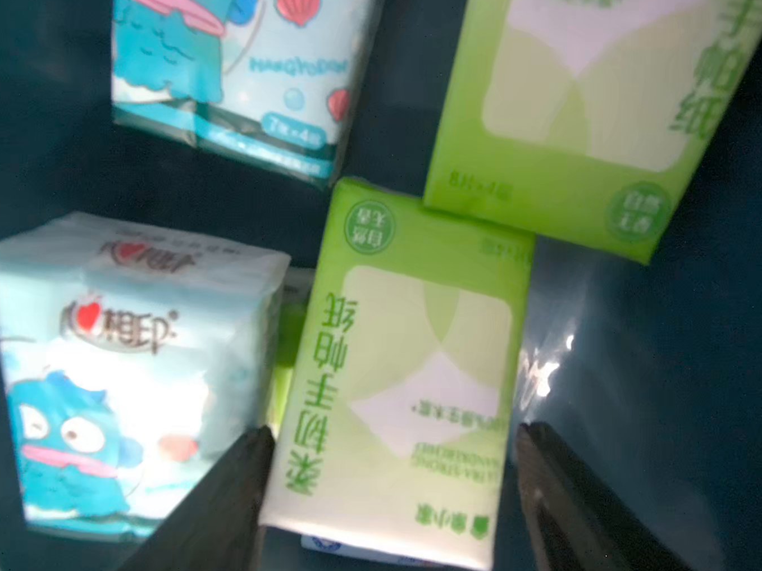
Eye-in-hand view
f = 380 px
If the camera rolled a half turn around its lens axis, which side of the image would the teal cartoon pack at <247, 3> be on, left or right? Right
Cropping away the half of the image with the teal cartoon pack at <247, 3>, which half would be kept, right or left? Right
